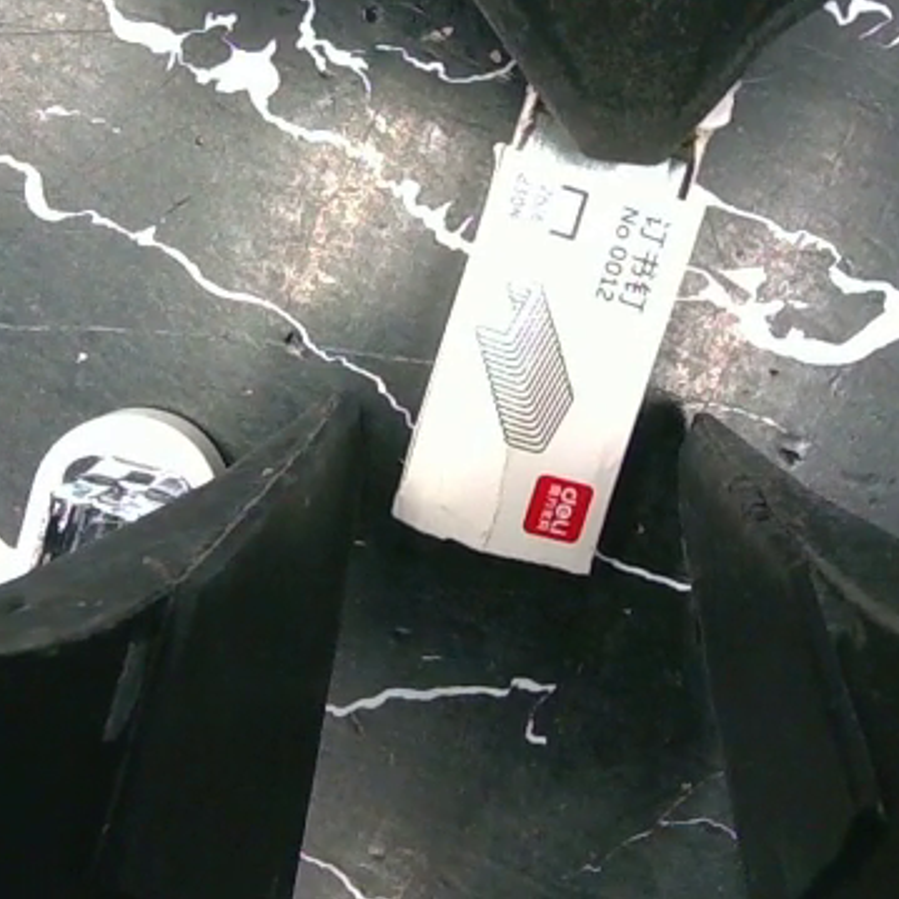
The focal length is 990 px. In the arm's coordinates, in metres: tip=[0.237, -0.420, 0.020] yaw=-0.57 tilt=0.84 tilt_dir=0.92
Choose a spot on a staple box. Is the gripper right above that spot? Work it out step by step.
Staple box: pixel (559, 354)
Going straight down, the gripper lands at: (515, 433)
Offset right in the image ≈ 0.005 m
Offset up in the image ≈ 0.013 m
Image right, in the arm's axes = (cos(yaw), sin(yaw)) = (cos(-0.57), sin(-0.57)) = (0.842, -0.540)
Image up, in the arm's axes = (-sin(yaw), cos(yaw)) = (0.540, 0.842)
Move = offset right · image right + offset up · image up = 0.005 · (0.842, -0.540) + 0.013 · (0.540, 0.842) = (0.011, 0.008) m
New position = tip + move = (0.237, -0.420) + (0.011, 0.008) = (0.248, -0.412) m
Distance to move = √(0.011² + 0.008²) = 0.014 m
Lined up (within 0.02 m)? 0.014 < 0.02, so yes
